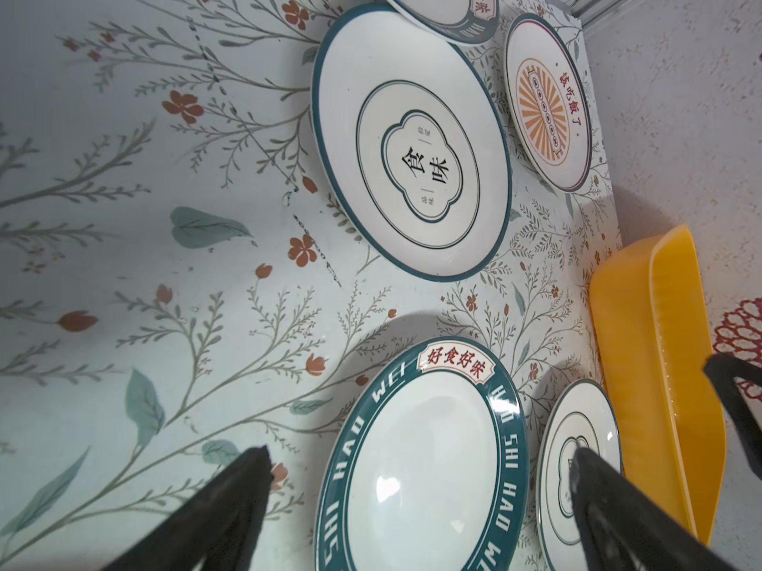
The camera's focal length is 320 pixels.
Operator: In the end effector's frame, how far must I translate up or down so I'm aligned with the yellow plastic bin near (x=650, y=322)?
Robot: You'd move 9.7 centimetres down.
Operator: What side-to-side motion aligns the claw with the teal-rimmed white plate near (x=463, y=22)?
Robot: 4.2 centimetres to the right, more or less.
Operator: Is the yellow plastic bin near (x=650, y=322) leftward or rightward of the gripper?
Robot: Right!
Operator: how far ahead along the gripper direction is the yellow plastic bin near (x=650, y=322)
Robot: 21.8 centimetres or so.
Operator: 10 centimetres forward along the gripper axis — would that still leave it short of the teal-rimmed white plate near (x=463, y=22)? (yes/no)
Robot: yes
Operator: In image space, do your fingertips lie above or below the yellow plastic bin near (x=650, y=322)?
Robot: In the 2D image, the fingertips are below the yellow plastic bin near (x=650, y=322).
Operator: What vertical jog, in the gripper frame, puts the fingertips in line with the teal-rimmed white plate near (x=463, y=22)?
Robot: Target offset 15.1 centimetres up.
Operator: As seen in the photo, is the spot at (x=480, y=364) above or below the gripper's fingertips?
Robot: In the photo, the spot at (x=480, y=364) is above the gripper's fingertips.
